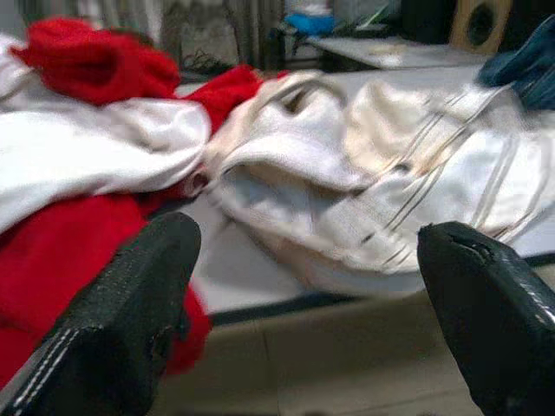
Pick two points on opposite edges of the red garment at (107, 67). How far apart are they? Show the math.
True span: about 18.0 cm
Opposite edges: (28, 44), (174, 88)
Span in the image = sqrt((174 - 28)^2 + (88 - 44)^2) = 152 px
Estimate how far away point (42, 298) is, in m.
0.197
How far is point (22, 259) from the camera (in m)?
0.205
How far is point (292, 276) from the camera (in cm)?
25.7
